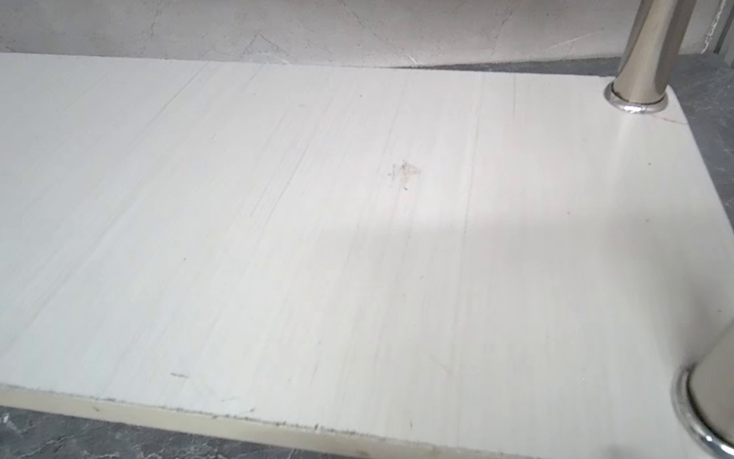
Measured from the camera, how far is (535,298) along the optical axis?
0.459 ft

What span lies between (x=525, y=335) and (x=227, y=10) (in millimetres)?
402

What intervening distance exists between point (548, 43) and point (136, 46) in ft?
1.270

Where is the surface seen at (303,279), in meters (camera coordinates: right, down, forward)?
(-0.022, 0.017, 0.162)

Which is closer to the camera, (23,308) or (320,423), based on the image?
(320,423)

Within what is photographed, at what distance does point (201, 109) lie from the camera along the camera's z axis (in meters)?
0.253

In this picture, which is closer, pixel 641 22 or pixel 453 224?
pixel 453 224

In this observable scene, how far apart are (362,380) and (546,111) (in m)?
0.157

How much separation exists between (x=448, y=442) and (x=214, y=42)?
42.7 centimetres

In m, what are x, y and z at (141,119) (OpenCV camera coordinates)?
(-0.114, -0.052, 0.253)

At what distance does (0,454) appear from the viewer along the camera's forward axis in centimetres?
20.9

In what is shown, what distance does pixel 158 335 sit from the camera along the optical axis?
0.509 feet

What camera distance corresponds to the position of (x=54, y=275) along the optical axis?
0.597 feet

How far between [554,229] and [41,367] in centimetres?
17.7

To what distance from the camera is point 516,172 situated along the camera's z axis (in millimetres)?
185

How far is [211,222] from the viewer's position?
0.622 feet

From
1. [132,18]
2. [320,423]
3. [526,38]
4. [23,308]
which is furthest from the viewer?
[132,18]

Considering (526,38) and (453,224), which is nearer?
(453,224)

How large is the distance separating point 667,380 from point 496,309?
2.12 inches

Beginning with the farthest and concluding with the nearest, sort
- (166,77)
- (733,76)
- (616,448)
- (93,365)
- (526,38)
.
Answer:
(526,38)
(733,76)
(166,77)
(93,365)
(616,448)

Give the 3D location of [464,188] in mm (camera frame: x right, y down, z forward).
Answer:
(42, -16, 183)

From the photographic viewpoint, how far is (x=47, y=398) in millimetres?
151

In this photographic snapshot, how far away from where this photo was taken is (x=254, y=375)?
13.9cm
